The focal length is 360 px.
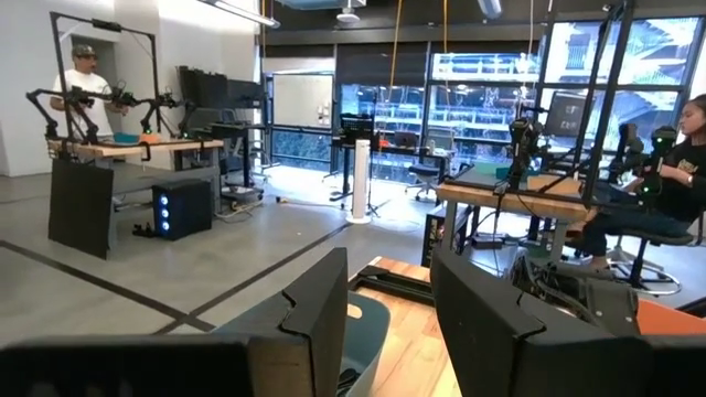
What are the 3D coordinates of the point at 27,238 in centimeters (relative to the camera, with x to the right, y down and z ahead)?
(-269.0, 30.1, 288.2)

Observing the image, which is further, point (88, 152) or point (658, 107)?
point (658, 107)

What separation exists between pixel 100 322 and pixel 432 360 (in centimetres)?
205.2

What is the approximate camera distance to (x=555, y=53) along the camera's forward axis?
3977 millimetres

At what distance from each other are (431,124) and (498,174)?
2516 mm

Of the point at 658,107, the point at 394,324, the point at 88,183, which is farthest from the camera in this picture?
the point at 658,107

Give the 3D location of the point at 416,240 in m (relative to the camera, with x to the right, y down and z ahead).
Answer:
(0.558, 0.365, 3.341)

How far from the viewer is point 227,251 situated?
289.5 centimetres

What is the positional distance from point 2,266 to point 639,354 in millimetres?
3493

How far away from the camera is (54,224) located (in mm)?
2892

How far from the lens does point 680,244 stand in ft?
6.547

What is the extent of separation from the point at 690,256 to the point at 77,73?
5.601 meters

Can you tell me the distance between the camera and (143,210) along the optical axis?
3.322 meters

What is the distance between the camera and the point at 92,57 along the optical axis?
3083 mm

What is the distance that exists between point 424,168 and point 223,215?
2533 mm

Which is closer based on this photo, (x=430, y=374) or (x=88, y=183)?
(x=430, y=374)

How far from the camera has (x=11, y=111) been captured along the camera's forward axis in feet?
13.471

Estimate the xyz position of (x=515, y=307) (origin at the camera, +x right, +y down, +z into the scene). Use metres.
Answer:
(0.030, 0.020, 0.068)

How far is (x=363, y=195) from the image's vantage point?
3765 millimetres

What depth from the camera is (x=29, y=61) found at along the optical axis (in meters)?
4.128

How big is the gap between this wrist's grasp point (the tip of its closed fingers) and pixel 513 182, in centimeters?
204.7

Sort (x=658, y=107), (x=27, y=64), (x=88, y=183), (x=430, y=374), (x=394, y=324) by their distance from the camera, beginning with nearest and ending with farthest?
(x=430, y=374), (x=394, y=324), (x=88, y=183), (x=658, y=107), (x=27, y=64)

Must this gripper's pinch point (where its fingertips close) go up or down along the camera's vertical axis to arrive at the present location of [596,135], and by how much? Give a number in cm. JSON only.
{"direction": "up", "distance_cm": 35.0}

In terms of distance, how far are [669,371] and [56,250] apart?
3592 millimetres

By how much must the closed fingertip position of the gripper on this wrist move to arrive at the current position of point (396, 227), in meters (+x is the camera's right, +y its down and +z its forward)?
(0.399, 0.245, 3.557)

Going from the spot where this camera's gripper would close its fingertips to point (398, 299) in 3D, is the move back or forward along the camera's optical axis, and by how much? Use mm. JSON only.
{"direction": "forward", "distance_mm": 691}

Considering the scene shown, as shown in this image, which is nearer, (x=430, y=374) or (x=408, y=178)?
(x=430, y=374)
